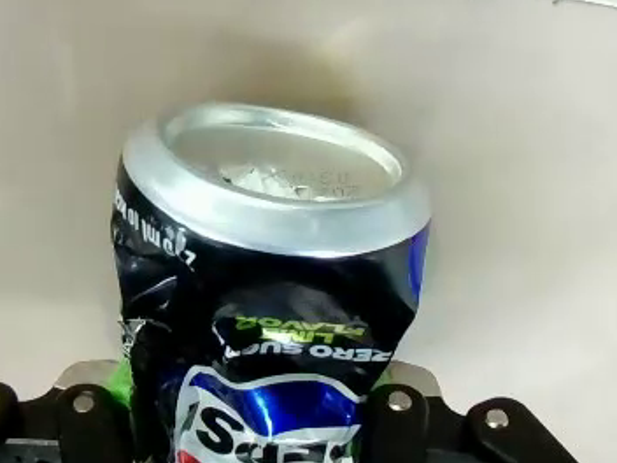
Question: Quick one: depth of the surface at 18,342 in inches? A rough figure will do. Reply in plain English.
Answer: The range from the camera to the surface at 18,342 is 6 inches.

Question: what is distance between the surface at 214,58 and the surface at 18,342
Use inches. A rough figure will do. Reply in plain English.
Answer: Taking depth into account, the surface at 214,58 and the surface at 18,342 are 4 inches apart.

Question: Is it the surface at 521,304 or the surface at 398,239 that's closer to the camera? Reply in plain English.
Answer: In this photo, of the surface at 521,304 and the surface at 398,239, the one closer to the camera is the surface at 398,239.

